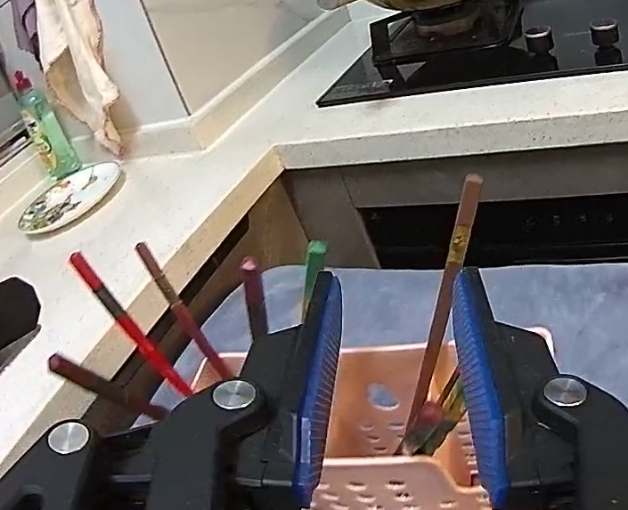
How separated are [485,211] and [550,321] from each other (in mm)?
299

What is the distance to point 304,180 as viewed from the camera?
78.4cm

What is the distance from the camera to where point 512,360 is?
0.305ft

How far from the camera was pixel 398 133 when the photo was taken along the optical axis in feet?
2.147

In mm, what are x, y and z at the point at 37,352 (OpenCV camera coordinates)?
(-301, 116, 545)

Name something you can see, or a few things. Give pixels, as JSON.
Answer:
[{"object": "brown chopstick", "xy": [443, 300]}]

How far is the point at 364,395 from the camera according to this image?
30.1 cm

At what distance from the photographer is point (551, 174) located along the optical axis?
608mm

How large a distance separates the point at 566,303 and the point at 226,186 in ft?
1.453

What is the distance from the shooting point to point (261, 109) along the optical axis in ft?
2.948

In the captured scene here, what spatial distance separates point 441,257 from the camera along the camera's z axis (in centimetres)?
78.2

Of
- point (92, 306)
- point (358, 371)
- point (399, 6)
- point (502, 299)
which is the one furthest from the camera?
point (399, 6)

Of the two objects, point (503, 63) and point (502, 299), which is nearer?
point (502, 299)

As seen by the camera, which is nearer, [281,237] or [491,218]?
[491,218]

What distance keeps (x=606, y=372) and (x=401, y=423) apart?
167mm

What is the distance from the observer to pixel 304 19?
3.462ft

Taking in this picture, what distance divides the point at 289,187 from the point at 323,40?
1.499ft

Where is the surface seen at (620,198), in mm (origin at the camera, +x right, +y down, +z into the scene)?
(368, -59, 593)
